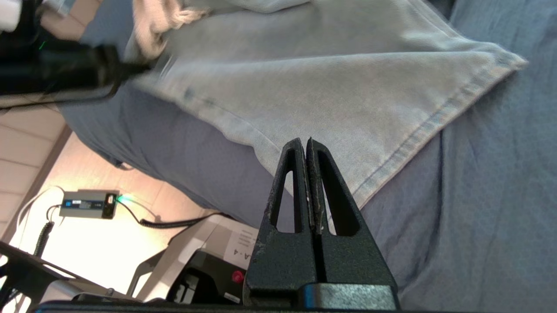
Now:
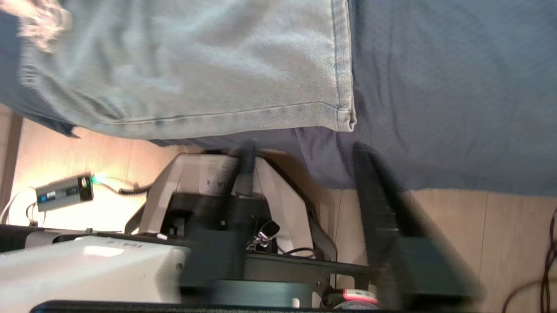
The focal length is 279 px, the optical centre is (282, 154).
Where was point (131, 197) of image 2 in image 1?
[150, 228]
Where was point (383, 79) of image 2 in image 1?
[479, 259]
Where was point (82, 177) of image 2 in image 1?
[110, 194]
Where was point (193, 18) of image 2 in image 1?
[287, 132]
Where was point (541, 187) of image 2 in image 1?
out of view
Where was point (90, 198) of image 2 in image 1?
[111, 217]
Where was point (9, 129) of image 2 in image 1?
[62, 129]
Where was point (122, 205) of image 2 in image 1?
[138, 234]
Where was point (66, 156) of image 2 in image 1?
[103, 169]
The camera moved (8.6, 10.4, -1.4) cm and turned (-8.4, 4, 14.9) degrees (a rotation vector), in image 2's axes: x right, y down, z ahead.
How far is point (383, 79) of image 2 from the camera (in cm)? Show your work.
Same point in image 1: (479, 259)
Lens distortion: small
Corrected for the turn = (479, 259) rotated by (8.4, -4, -14.9) degrees = (460, 164)
Shift in y = 164 - 79 = 85 px
Pixels from centre = 164 - 154 = 10 px
Depth = (focal length * move down - pixels from centre * move ahead) / shift = (279 * 10.4 - 10 * (-1.4)) / 85 = (2901.6 - (-14)) / 85 = 2915.6 / 85 = 34.3 cm
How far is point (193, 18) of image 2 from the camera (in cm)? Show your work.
Same point in image 1: (287, 132)
Lens distortion: small
Corrected for the turn = (287, 132) rotated by (8.4, -4, -14.9) degrees = (256, 92)
Shift in y = 92 - 18 = 74 px
Pixels from centre = 92 - 154 = -62 px
Depth = (focal length * move down - pixels from centre * move ahead) / shift = (279 * 10.4 - (-62) * (-1.4)) / 74 = (2901.6 - 86.8) / 74 = 2814.8 / 74 = 38.0 cm
